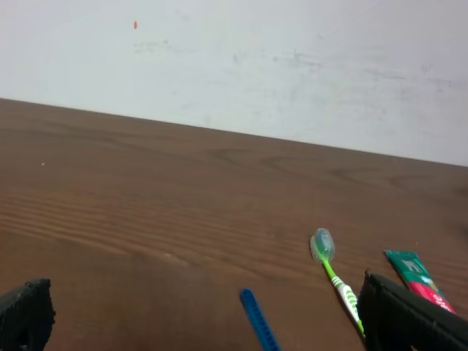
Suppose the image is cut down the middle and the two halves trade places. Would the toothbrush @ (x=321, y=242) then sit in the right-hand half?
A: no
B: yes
A

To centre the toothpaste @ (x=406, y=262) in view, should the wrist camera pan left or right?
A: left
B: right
B

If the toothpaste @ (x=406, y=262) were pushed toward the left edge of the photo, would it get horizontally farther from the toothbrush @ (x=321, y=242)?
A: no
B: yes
A

